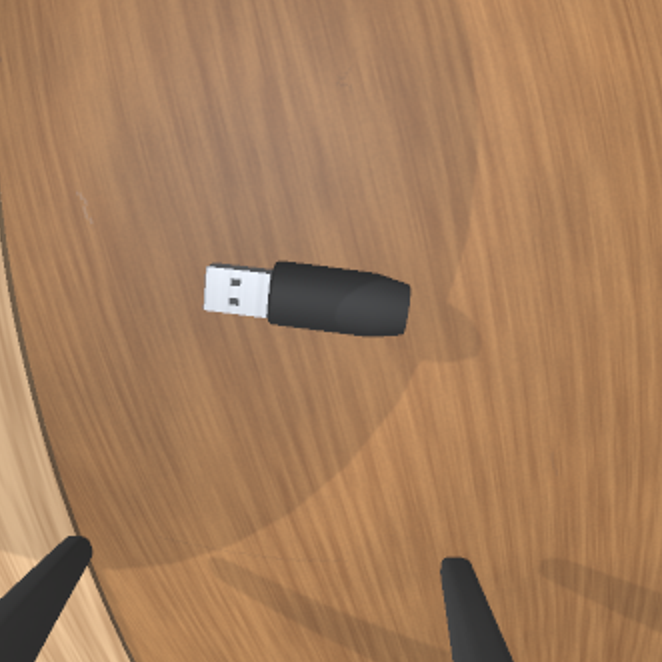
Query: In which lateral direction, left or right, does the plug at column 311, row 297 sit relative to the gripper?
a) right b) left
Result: a) right
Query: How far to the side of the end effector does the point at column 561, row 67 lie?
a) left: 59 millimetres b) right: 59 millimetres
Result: b) right: 59 millimetres
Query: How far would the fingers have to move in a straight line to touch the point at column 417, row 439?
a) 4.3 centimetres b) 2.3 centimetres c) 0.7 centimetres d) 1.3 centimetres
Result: a) 4.3 centimetres
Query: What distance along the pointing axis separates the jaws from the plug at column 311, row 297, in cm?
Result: 0.5 centimetres
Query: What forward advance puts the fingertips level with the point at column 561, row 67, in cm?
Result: 1.6 centimetres
